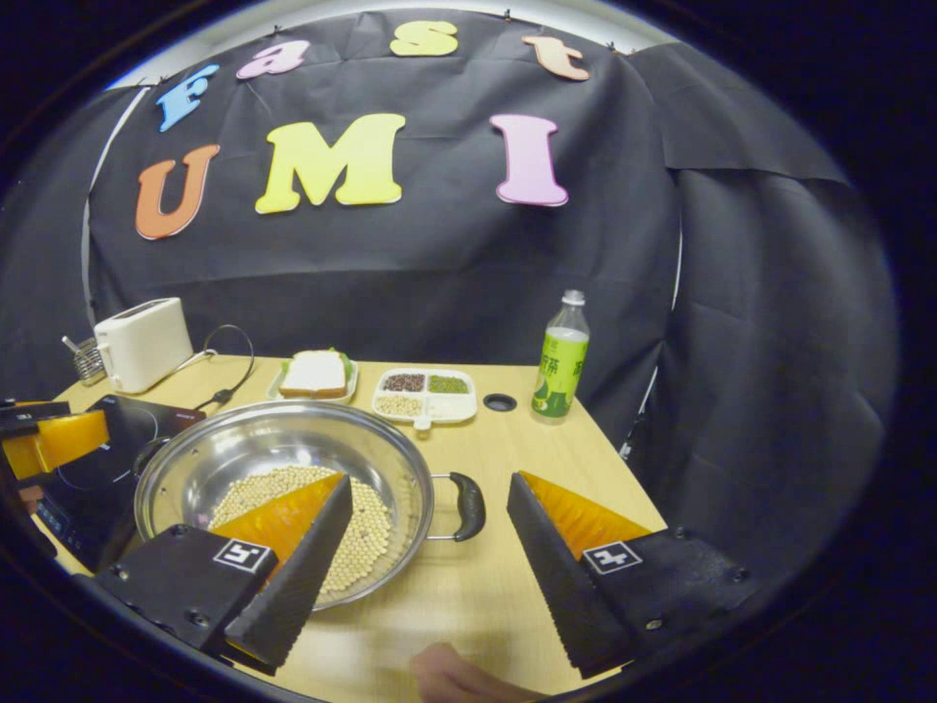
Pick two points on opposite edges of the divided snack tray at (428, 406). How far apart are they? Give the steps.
Actual span ≈ 16.8 cm
Opposite edges: (372, 398), (476, 398)
Apparent span = 476 - 372 = 104 px
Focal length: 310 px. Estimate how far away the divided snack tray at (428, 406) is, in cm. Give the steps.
Distance from the camera = focal length * actual span / apparent span = 310 * 16.8 / 104 = 50.1 cm
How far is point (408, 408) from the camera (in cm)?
46.9
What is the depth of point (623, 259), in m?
0.653
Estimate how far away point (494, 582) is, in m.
0.206
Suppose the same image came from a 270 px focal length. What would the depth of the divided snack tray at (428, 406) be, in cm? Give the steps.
Distance from the camera = focal length * actual span / apparent span = 270 * 16.8 / 104 = 43.6 cm
